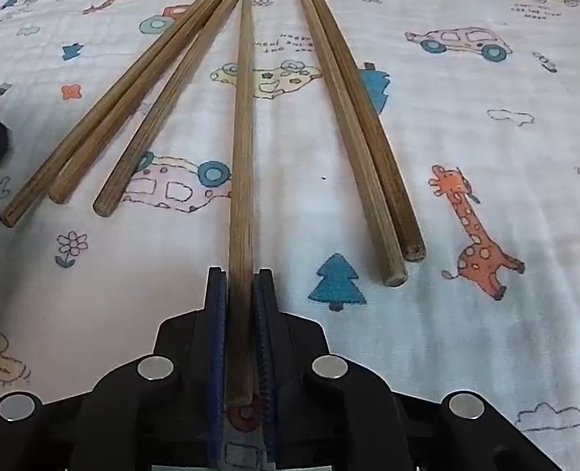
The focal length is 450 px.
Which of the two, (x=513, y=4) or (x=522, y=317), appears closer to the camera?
(x=522, y=317)

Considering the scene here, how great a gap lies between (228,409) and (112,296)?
0.053 m

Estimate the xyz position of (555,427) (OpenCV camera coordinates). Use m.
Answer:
(0.077, 0.058, 0.104)

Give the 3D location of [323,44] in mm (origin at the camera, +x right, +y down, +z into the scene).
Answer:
(18, -90, 198)

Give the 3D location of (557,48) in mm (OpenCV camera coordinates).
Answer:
(155, -96, 203)

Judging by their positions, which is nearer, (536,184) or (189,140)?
(536,184)

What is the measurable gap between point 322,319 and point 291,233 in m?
0.032

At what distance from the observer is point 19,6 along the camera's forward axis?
27.5 cm

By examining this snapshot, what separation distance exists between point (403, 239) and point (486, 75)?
0.358 ft

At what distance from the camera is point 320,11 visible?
8.54 inches

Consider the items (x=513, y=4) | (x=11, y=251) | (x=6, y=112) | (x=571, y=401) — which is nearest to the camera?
(x=571, y=401)

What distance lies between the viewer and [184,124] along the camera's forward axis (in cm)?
17.9

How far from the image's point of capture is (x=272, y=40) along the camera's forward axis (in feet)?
0.694

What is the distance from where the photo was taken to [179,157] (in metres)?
0.168

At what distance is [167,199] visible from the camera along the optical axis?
157 mm

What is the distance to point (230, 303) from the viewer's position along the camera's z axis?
0.128m

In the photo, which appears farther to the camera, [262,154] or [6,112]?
[6,112]

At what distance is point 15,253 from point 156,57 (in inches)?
4.75

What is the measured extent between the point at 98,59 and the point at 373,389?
222mm

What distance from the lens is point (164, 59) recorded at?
0.203m

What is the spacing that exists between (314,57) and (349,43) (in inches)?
0.90

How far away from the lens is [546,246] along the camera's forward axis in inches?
5.41

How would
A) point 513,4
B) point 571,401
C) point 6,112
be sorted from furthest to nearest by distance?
point 513,4
point 6,112
point 571,401
